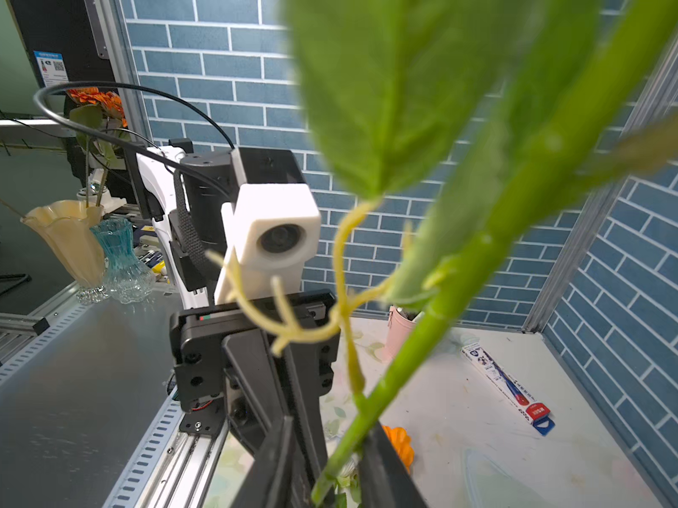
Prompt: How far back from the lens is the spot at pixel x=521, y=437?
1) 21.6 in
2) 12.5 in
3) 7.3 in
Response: 1) 21.6 in

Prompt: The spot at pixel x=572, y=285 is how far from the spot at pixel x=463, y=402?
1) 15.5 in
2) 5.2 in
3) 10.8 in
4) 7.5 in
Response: 1) 15.5 in

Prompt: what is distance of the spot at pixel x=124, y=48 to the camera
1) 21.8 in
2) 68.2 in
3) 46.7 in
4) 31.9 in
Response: 1) 21.8 in

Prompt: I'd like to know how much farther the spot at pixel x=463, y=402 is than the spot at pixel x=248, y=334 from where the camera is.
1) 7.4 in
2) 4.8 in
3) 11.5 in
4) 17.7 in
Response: 4) 17.7 in

